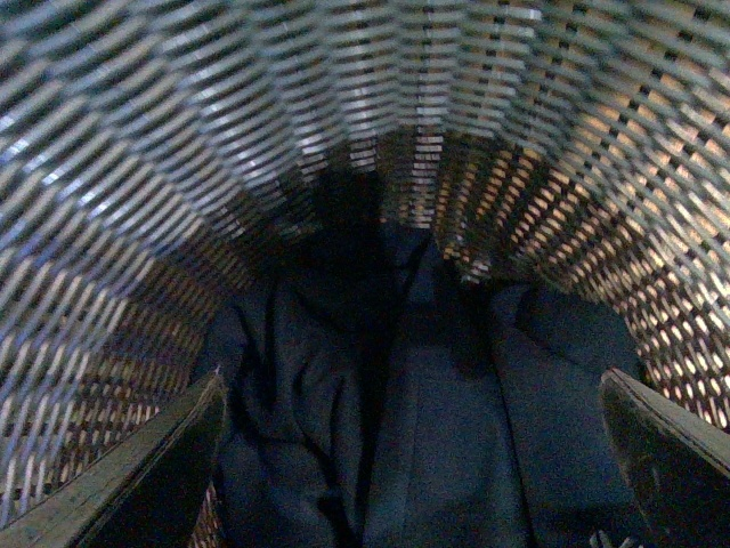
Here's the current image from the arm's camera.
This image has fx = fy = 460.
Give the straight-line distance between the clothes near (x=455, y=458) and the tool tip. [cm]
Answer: 17.4
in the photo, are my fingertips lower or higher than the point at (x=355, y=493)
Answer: higher
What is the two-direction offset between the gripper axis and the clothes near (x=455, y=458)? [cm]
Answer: right 4.2; down 14.2
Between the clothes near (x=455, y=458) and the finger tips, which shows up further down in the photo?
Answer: the clothes near (x=455, y=458)
